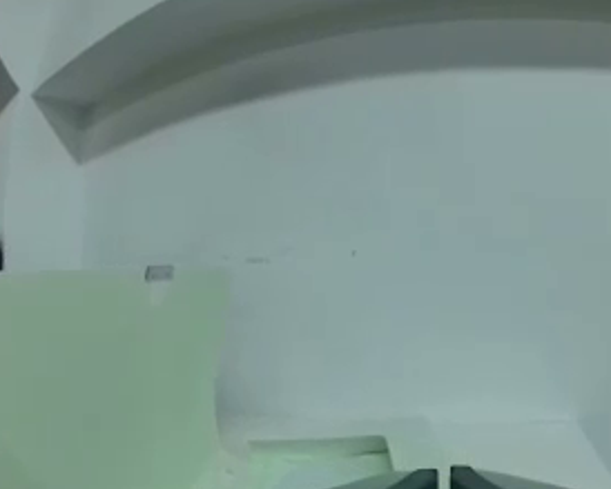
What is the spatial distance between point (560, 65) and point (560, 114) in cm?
8.4

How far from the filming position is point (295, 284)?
56.6 centimetres

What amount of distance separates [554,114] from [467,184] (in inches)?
6.67

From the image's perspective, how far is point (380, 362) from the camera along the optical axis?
494mm

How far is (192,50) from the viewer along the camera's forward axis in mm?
696

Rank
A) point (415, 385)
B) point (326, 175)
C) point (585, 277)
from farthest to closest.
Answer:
1. point (326, 175)
2. point (415, 385)
3. point (585, 277)

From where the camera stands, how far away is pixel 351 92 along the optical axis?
53.8 cm

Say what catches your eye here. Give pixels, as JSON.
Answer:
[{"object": "lid", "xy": [94, 382]}]

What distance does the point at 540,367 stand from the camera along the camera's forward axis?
0.377m

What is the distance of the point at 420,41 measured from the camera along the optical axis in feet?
1.612

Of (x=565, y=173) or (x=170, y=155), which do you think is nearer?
(x=565, y=173)

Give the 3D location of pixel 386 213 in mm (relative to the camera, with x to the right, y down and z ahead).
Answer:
(118, -49, 499)

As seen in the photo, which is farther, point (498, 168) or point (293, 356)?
point (293, 356)

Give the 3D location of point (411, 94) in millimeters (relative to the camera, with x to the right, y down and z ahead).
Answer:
(147, -234, 492)

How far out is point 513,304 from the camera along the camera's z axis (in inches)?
15.87

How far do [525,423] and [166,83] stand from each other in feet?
3.075

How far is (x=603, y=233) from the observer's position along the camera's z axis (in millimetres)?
347

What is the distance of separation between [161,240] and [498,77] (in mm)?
666
